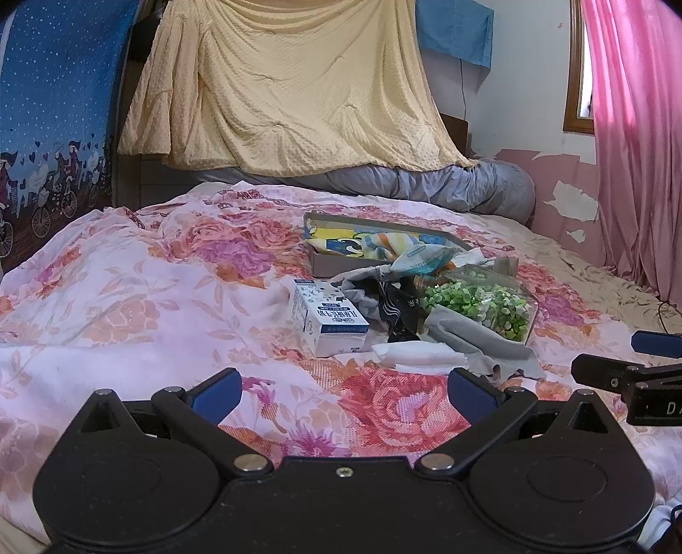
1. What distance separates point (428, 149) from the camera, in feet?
4.2 feet
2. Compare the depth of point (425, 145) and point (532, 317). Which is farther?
point (425, 145)
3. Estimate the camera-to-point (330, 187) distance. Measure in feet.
4.1 feet
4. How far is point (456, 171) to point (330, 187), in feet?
1.9 feet
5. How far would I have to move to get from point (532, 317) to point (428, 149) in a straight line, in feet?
3.8 feet
